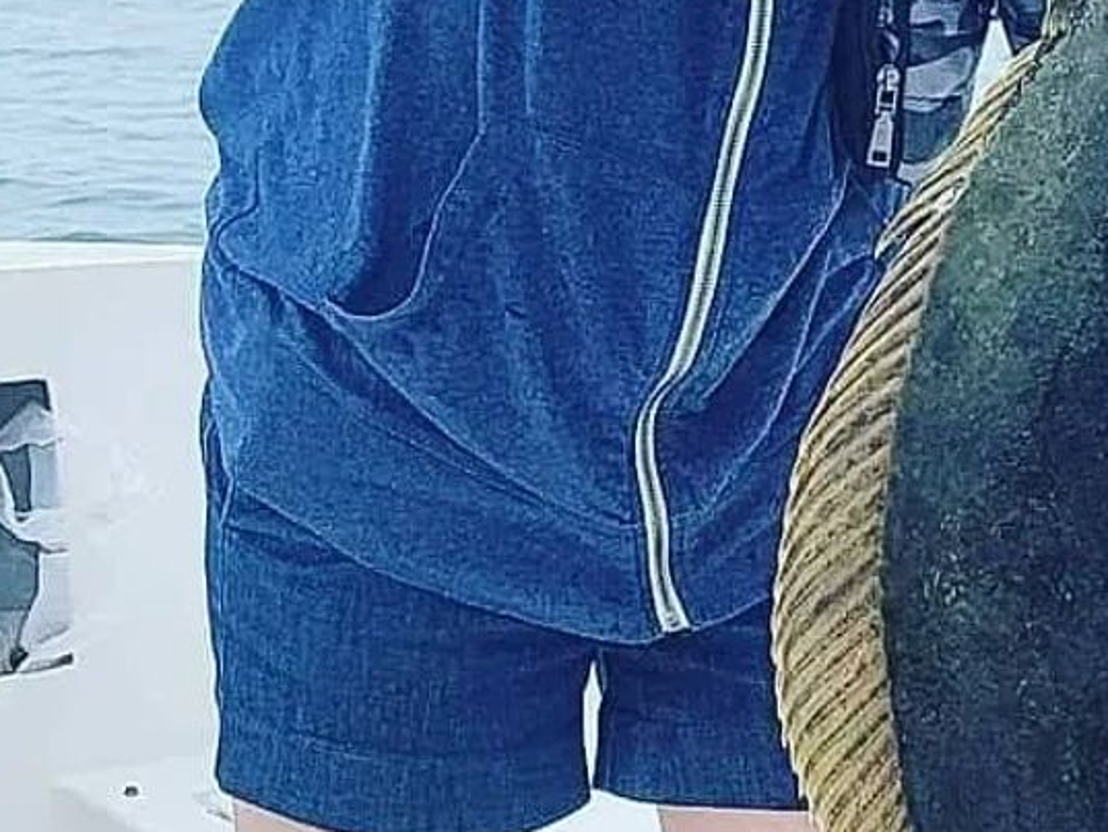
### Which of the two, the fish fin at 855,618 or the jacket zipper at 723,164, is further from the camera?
the jacket zipper

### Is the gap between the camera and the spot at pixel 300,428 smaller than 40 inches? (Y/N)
N

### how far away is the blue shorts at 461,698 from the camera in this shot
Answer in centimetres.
247.8 centimetres

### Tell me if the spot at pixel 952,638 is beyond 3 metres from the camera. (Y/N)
N

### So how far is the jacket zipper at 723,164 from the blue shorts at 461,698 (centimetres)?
32.4 centimetres

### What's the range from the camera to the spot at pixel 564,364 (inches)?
94.6 inches

